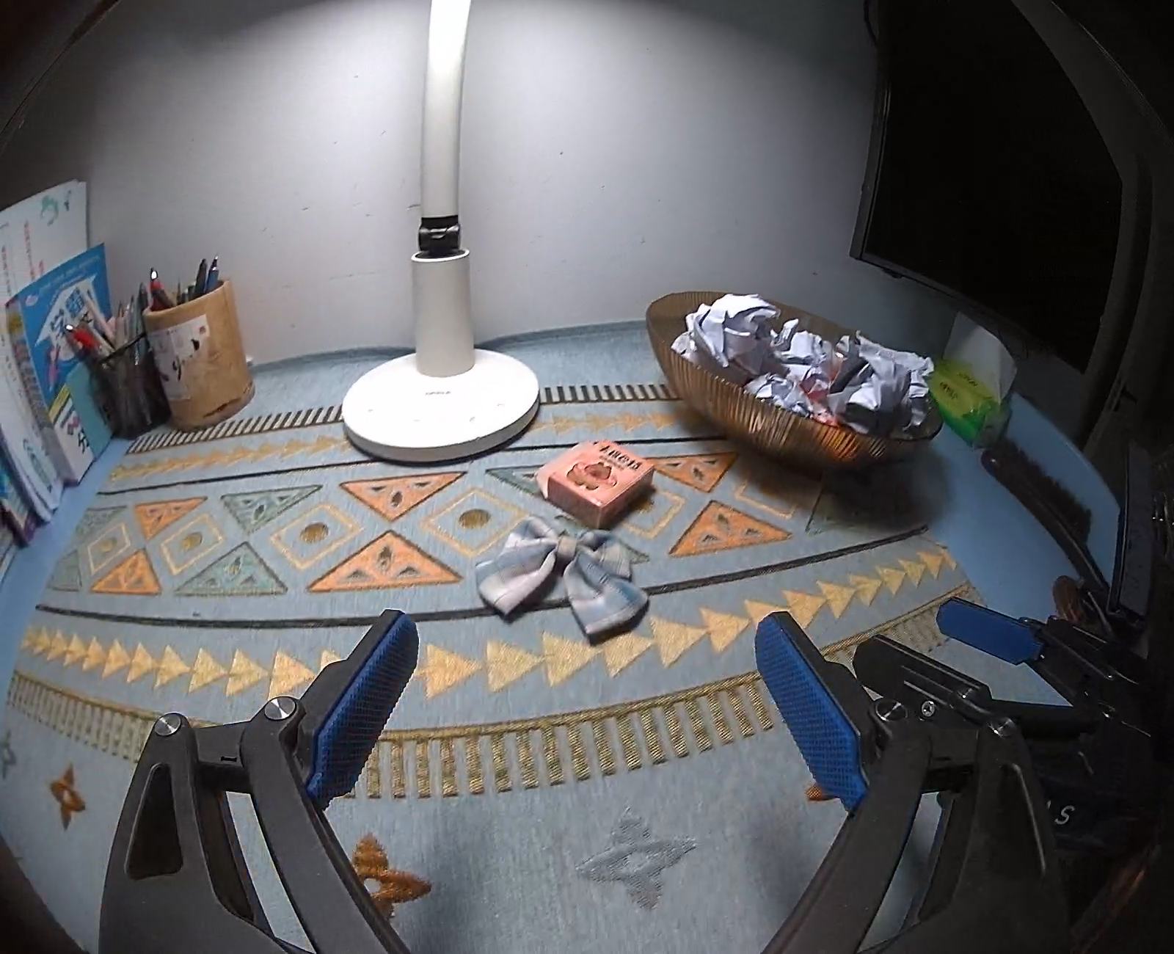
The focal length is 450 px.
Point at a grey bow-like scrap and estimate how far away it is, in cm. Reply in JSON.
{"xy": [605, 597], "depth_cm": 21.0}
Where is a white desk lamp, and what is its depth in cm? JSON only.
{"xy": [442, 402], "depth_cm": 32.1}
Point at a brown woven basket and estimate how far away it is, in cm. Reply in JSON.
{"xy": [797, 439], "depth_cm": 25.4}
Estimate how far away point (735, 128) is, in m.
0.315
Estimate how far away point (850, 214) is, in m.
0.386
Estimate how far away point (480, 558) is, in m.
0.235
